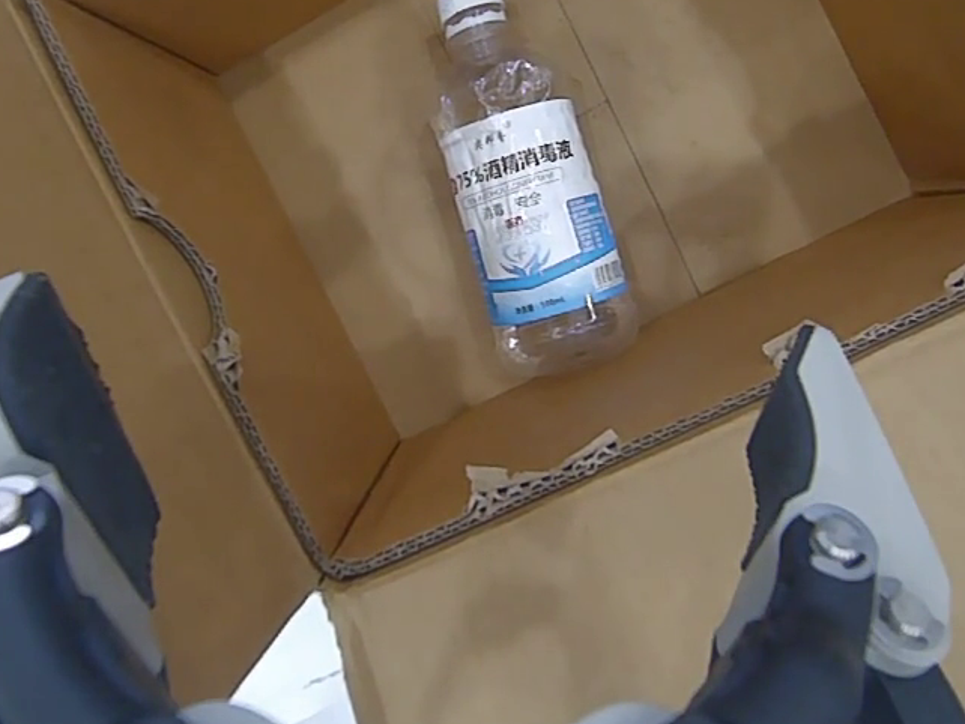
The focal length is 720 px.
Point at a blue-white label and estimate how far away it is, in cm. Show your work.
Position in the image: (529, 205)
Opposite edges: (502, 114), (563, 312)
Size in pixels = √((563 − 502)² + (312 − 114)²) = 207 px
True size ≈ 9.0 cm
Distance = focal length × true size / size in pixels = 720 × 9.0 / 207 = 31.3 cm
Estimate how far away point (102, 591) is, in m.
0.086
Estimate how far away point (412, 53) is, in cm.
37.3
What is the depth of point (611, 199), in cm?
36.7
